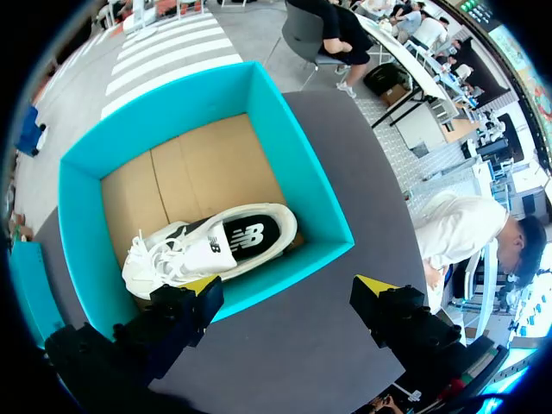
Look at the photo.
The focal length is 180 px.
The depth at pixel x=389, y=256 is 0.383 meters.
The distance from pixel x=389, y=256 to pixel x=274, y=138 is 0.367 meters.
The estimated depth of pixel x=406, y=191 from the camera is 1.436 meters.
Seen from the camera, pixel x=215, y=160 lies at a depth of 0.300 meters.
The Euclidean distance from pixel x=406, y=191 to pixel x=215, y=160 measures 1.687 meters.
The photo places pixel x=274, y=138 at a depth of 0.264 meters.
